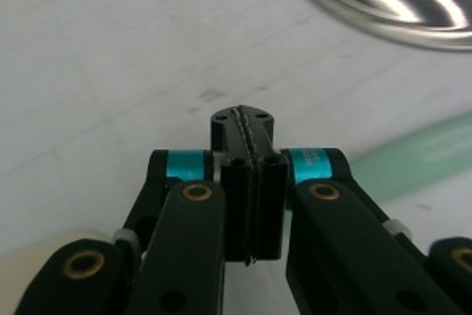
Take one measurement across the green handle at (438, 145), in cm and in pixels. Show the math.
Actual size ~ 1.9 cm
Edges: (430, 124), (451, 174)
Size in the image = sqrt((451 - 430)**2 + (174 - 124)**2) = 54 px
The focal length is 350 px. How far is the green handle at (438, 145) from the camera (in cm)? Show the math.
Depth = focal length * actual size / size in the image = 350 * 1.9 / 54 = 12.3 cm
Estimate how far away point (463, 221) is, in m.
0.109
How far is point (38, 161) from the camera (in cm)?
12.9
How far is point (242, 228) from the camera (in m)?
0.076
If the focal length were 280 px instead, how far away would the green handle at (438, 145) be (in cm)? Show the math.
Depth = focal length * actual size / size in the image = 280 * 1.9 / 54 = 9.9 cm
